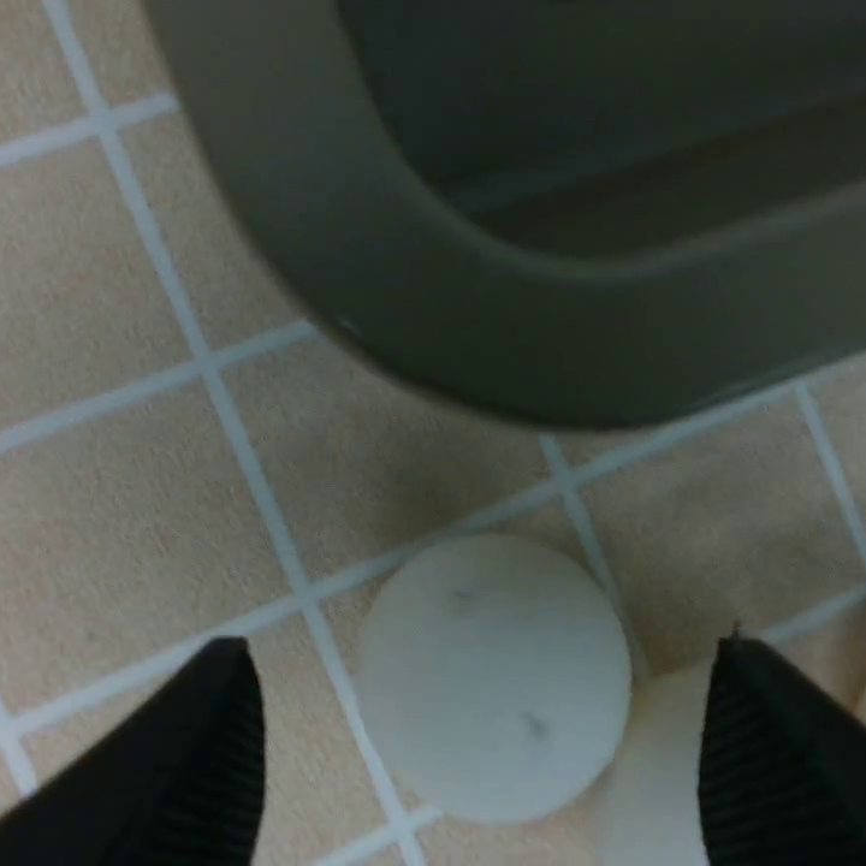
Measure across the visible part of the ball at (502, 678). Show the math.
Actual size ~ 3.8 cm
Edge pixels: (355, 678), (630, 678)
Apparent size = 630 - 355 = 275 px
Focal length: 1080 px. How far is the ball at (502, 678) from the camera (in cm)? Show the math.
Depth = focal length * actual size / apparent size = 1080 * 3.8 / 275 = 14.9 cm
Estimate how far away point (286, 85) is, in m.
0.087
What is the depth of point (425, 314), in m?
0.089
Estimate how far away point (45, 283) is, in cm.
16.6
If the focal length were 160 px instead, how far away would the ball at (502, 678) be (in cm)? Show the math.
Depth = focal length * actual size / apparent size = 160 * 3.8 / 275 = 2.2 cm
